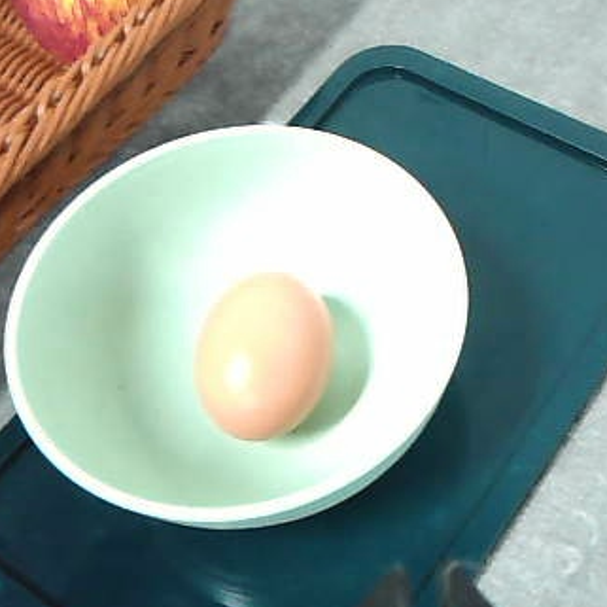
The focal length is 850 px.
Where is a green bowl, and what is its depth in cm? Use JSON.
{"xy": [123, 301], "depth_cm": 28.2}
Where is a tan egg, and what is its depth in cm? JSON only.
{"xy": [263, 358], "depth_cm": 26.1}
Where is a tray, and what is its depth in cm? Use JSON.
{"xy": [556, 224], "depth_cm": 32.4}
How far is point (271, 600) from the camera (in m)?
0.268
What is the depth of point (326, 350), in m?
0.269
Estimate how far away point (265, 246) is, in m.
0.299
